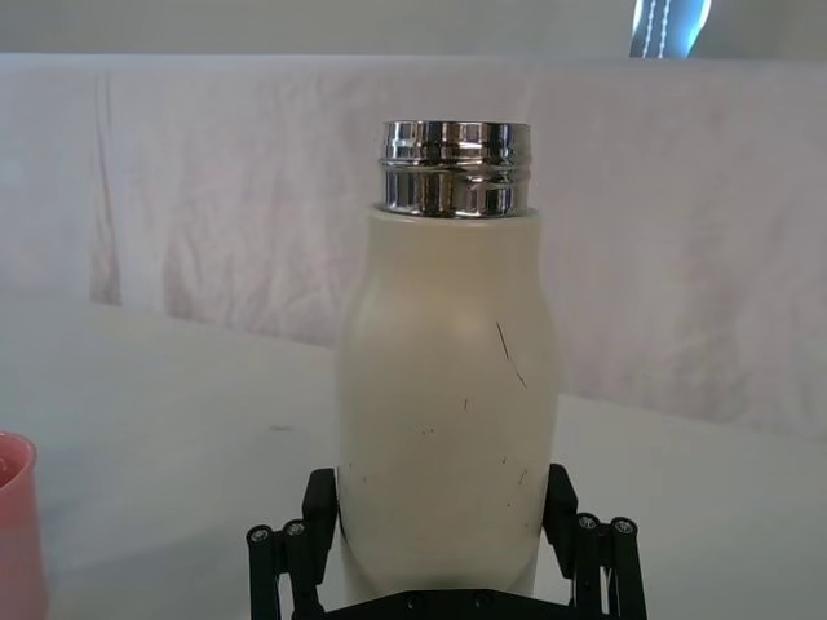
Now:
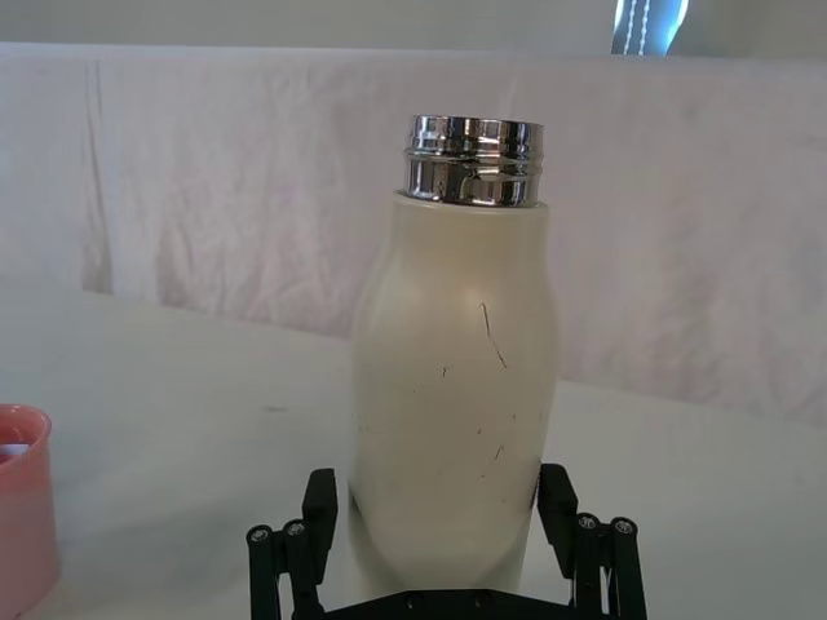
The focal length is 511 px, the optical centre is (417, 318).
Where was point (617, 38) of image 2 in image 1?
[635, 41]
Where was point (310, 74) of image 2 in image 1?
[319, 81]
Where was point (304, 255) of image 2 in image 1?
[312, 265]
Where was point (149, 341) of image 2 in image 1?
[154, 354]
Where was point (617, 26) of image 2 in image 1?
[635, 29]
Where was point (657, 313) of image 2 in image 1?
[679, 326]
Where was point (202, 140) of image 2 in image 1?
[209, 149]
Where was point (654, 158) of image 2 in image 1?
[676, 164]
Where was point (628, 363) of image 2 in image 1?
[649, 378]
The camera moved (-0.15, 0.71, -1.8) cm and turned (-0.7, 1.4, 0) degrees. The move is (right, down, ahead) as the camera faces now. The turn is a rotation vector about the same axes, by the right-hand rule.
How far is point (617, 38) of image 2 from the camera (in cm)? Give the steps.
Same point in image 1: (635, 41)
Lens distortion: small
Corrected for the turn = (635, 41) rotated by (0.7, -1.4, 0) degrees = (622, 36)
Disparity in x = 622 − 617 = 5 px, too small to triangulate
Depth by eye ≈ 65.5 cm
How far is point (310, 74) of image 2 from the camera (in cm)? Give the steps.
Same point in image 1: (319, 81)
Lens distortion: small
Corrected for the turn = (319, 81) rotated by (0.7, -1.4, 0) degrees = (305, 72)
Disparity in x = 305 − 310 = -5 px, too small to triangulate
Depth by eye ≈ 55.7 cm
